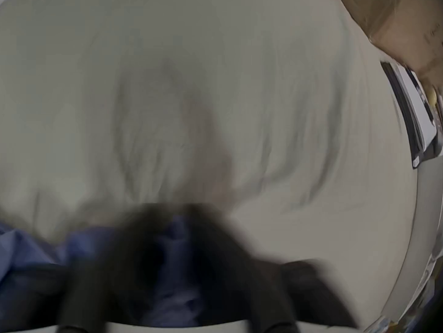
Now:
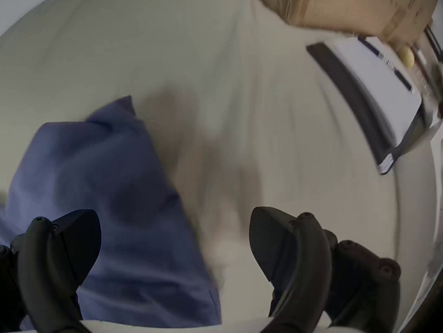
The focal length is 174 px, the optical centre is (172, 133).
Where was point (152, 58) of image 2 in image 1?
[301, 24]
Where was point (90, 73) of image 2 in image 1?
[242, 9]
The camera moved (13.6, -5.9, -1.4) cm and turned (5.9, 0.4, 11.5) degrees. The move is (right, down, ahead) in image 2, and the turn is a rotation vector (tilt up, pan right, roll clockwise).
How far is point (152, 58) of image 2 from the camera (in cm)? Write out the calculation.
Match in image 1: (301, 24)
Lens distortion: too large to triangulate
Depth by eye: about 16.0 cm
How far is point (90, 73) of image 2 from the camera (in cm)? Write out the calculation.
Match in image 1: (242, 9)
Lens distortion: too large to triangulate
Depth by eye: about 16.9 cm
